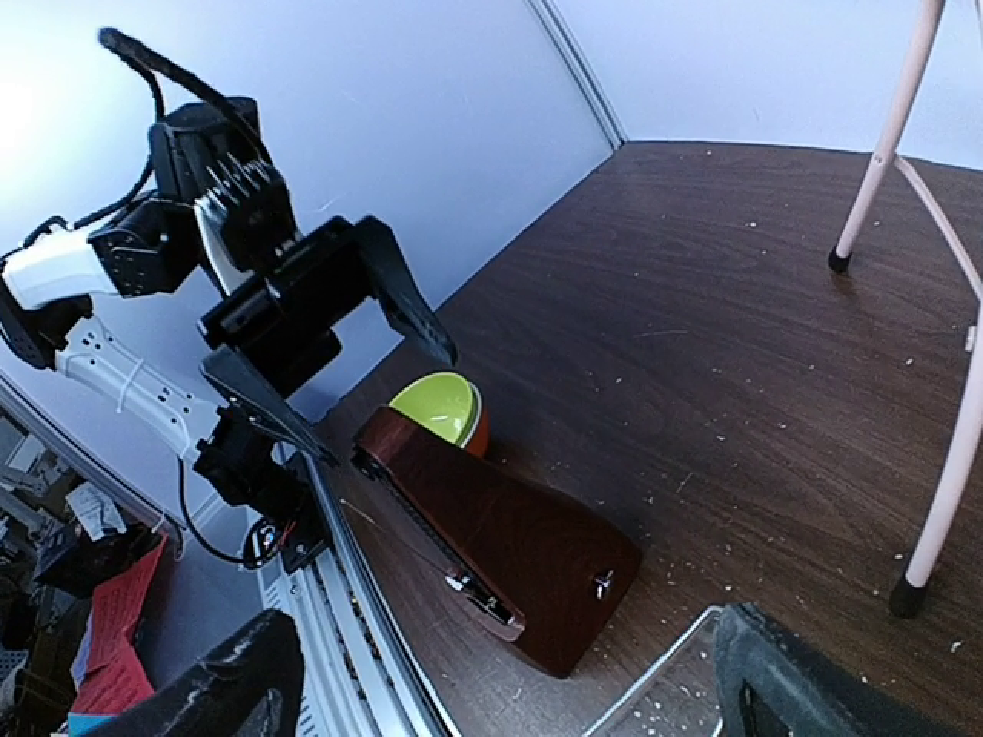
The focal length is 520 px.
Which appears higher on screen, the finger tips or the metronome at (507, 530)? the metronome at (507, 530)
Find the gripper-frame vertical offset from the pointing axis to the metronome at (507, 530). down 9 centimetres
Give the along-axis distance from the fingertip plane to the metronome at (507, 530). 14 centimetres
